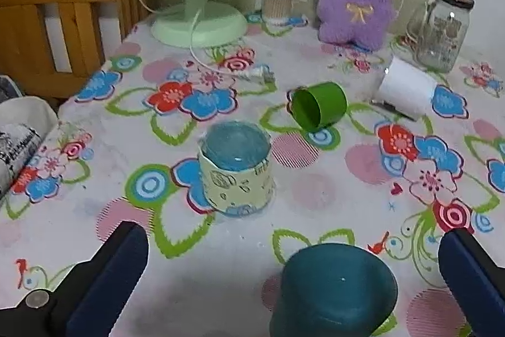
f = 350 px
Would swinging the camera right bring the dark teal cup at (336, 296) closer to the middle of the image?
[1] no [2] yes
2
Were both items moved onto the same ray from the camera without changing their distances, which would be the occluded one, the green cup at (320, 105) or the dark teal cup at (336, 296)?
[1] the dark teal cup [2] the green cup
2
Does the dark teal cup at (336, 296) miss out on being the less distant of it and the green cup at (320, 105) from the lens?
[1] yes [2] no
2
